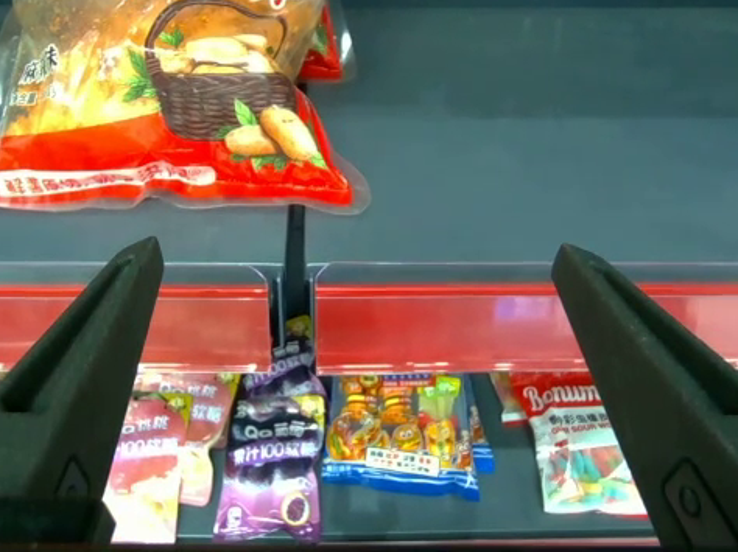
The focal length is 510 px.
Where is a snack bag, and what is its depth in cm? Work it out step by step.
Location: (397, 429)
Opposite edges: (330, 423), (470, 438)
Size in the image = sqrt((470 - 330)**2 + (438 - 423)**2) = 141 px
Physical size ~ 15.5 cm
Depth = focal length * physical size / size in the image = 510 * 15.5 / 141 = 56.1 cm
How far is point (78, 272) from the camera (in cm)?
22.5
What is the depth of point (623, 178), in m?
0.263
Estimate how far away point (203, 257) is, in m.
0.224
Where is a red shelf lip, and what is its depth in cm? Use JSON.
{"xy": [394, 327], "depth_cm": 21.6}
